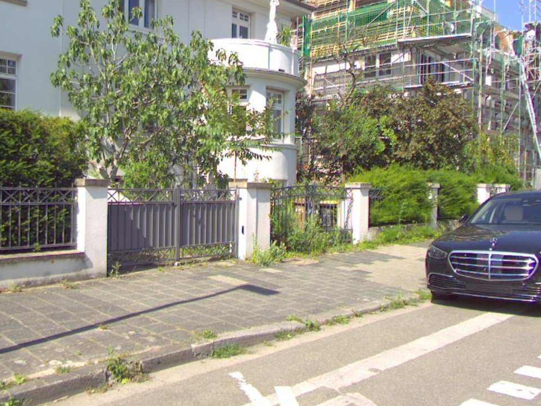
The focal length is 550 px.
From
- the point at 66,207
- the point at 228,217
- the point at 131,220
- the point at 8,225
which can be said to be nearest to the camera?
the point at 8,225

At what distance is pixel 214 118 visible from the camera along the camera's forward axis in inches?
445

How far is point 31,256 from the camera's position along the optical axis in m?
6.78

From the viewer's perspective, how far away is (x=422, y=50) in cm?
2936

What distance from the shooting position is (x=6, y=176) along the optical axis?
672cm

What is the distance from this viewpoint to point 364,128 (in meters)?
21.4

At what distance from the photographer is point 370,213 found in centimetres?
1353

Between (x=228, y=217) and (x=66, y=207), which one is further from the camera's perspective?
(x=228, y=217)

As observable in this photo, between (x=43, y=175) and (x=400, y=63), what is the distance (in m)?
24.5

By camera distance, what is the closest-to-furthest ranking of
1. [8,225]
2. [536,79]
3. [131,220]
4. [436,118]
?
[8,225] < [131,220] < [436,118] < [536,79]

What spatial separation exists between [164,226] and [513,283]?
15.7 ft

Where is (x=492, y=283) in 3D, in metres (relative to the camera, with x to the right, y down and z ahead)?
(2.63, 0.92, 7.42)

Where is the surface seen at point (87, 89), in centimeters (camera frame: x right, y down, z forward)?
(-424, -254, 1236)

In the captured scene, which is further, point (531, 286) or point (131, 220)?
point (131, 220)

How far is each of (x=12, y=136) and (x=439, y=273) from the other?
5915 mm

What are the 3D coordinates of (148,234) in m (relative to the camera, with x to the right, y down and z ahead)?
(-1.92, 0.48, 8.59)

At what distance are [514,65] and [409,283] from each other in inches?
1106

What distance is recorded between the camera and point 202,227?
31.0 ft

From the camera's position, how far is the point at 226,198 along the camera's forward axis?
992 centimetres

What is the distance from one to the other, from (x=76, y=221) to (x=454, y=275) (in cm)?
513

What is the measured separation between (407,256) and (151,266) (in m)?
5.59

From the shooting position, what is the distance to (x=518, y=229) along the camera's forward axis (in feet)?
26.1

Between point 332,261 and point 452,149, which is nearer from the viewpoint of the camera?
point 332,261
